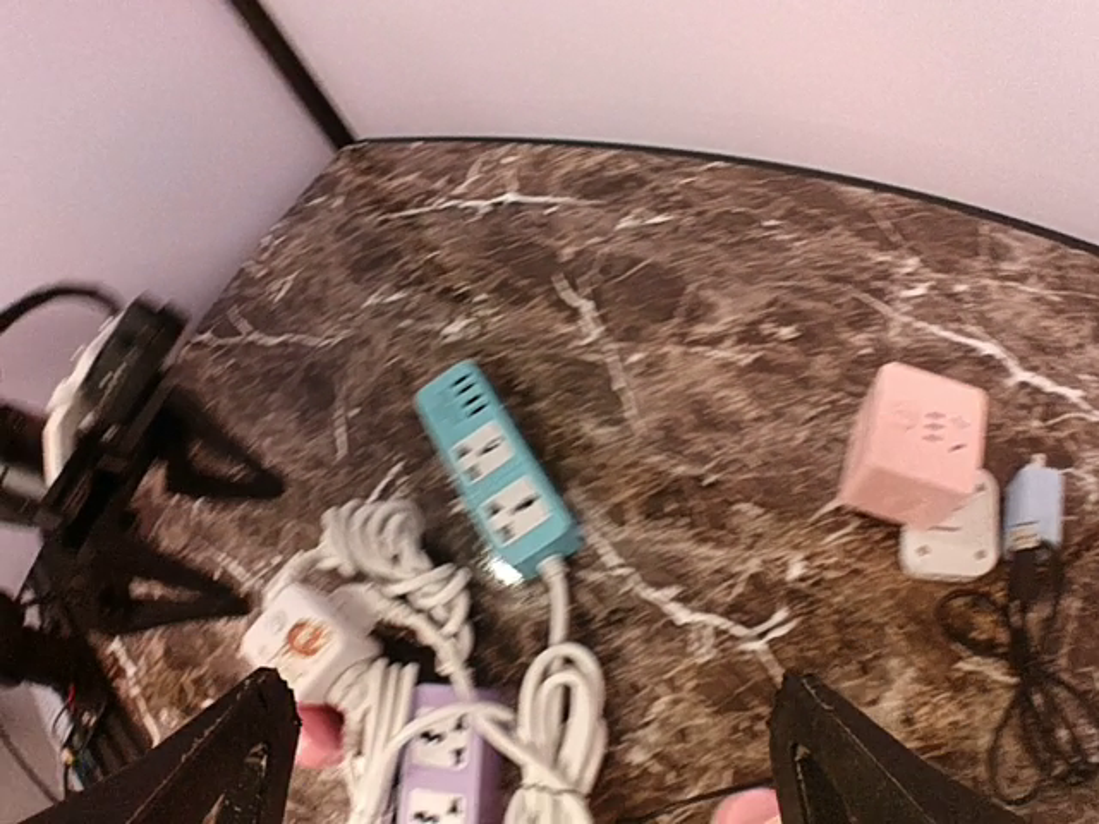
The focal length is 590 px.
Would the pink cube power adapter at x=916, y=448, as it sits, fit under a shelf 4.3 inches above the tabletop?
yep
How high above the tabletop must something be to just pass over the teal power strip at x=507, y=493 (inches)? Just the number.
1.2
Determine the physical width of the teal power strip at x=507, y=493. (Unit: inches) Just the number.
2.0
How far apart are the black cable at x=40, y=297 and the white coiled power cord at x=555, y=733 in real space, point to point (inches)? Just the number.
27.8
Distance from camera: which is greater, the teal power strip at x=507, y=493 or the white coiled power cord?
teal power strip
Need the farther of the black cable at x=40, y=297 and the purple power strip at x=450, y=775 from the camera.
black cable
